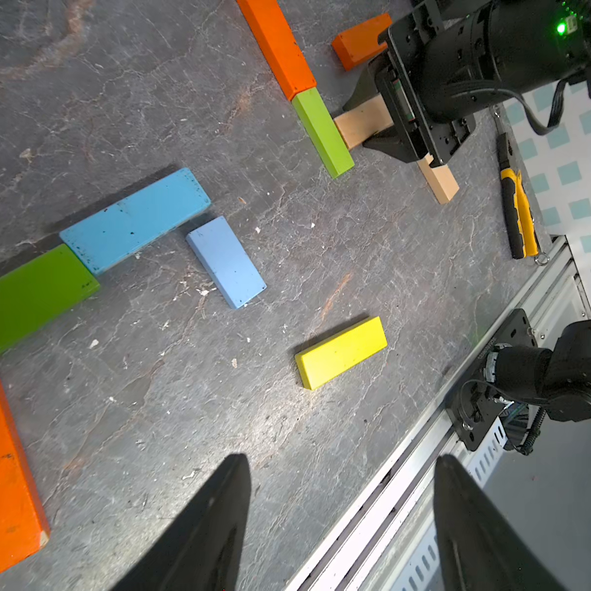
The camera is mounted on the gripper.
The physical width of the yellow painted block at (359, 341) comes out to 3.0 cm.
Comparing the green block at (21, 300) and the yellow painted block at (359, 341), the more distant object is the yellow painted block.
